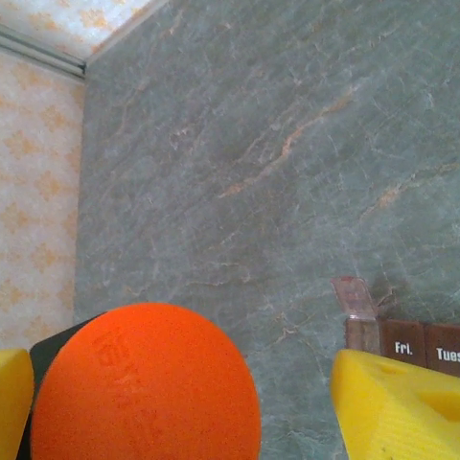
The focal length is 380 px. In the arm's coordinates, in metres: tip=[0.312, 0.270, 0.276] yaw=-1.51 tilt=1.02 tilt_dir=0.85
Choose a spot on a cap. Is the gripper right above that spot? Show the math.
Cap: at (143, 383)
Going straight down, the gripper lands at: (182, 367)
Offset right in the image: about 0.001 m
Offset up in the image: about -0.002 m
Image right, in the arm's axes = (cos(yaw), sin(yaw)) = (cos(-1.51), sin(-1.51)) = (0.061, -0.998)
Image up, in the arm's axes = (-sin(yaw), cos(yaw)) = (0.998, 0.061)
Move = offset right * image right + offset up * image up = 0.001 * (0.061, -0.998) + (-0.002) * (0.998, 0.061) = (-0.002, -0.001) m
Goal = tip + move = (0.312, 0.270) + (-0.002, -0.001) = (0.310, 0.269) m
Length of the move = sqrt((-0.002)^2 + (-0.001)^2) = 0.002 m
Lined up (within 0.02 m)? 0.002 < 0.02, so yes
